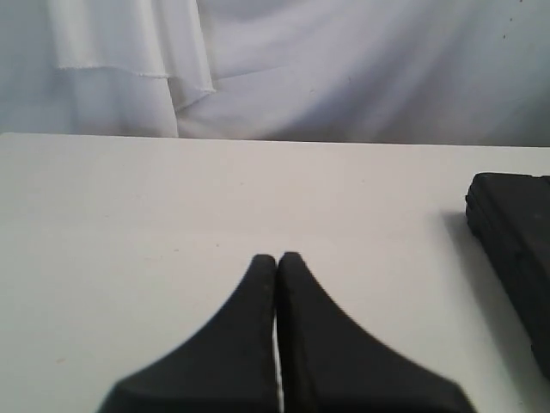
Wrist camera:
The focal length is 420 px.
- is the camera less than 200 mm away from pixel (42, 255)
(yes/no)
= no
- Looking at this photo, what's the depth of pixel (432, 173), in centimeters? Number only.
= 57.6
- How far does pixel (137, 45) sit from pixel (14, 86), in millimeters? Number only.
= 267
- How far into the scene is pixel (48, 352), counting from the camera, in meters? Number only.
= 0.329
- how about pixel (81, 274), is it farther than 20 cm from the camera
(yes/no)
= yes
